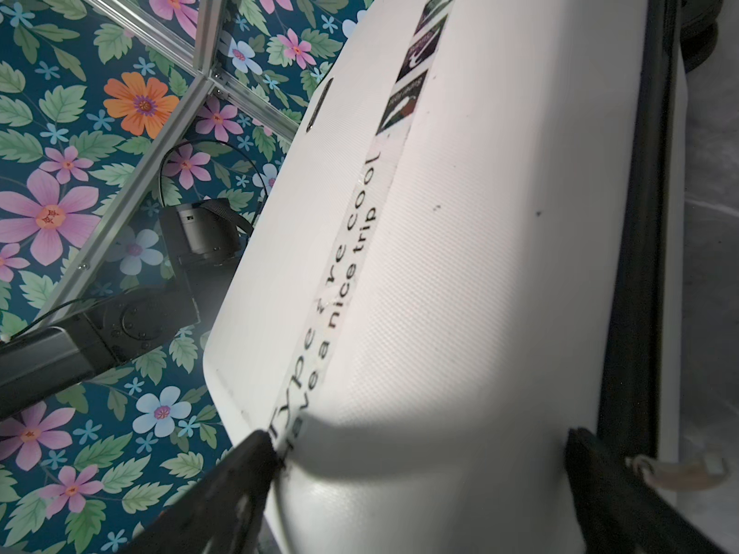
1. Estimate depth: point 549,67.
0.09 m
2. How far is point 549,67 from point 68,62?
0.86 m
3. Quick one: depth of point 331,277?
0.12 m
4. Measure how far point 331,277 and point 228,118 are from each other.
0.79 m
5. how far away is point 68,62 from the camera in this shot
0.64 m
